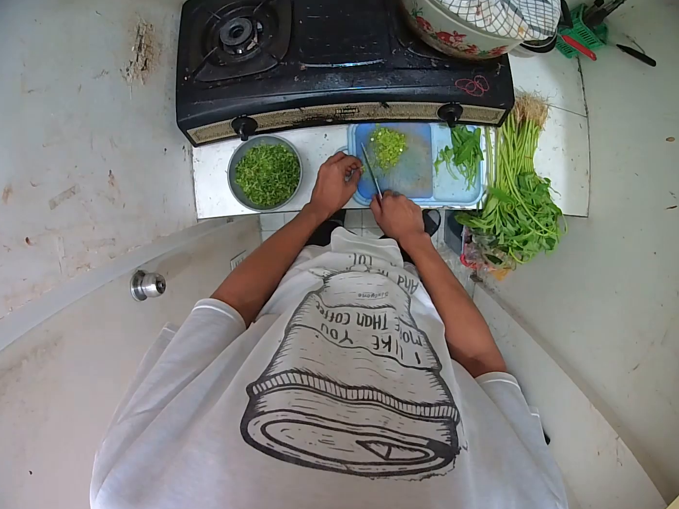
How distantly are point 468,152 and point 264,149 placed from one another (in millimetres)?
450

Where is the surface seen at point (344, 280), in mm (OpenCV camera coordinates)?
(6, 35, 402)

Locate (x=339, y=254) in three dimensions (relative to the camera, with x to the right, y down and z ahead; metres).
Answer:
(0.000, 0.000, 0.451)

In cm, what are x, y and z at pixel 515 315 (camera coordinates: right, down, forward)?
(72.5, 23.9, 105.3)

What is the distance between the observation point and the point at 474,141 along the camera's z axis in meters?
0.60

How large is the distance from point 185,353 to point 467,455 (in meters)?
0.28

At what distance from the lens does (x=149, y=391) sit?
199 millimetres

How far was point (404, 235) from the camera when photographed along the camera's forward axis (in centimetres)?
54.6

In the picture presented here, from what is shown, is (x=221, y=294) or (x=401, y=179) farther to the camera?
(x=401, y=179)

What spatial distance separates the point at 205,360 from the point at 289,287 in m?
0.17

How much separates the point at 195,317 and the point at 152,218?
0.30m

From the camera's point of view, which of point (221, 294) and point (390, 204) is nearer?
point (221, 294)

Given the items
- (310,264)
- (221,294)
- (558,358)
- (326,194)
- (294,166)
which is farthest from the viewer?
(558,358)

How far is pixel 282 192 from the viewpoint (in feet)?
2.04

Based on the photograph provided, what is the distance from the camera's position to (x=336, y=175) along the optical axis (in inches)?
21.39

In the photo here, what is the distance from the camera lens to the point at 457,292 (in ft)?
1.45

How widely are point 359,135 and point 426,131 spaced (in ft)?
0.49

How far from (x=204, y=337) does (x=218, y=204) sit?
46.6cm

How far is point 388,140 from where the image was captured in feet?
1.97

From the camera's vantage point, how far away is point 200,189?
668 millimetres

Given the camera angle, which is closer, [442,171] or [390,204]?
[390,204]

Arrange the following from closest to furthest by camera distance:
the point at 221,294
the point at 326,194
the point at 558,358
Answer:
1. the point at 221,294
2. the point at 326,194
3. the point at 558,358

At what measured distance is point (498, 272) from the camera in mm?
1221
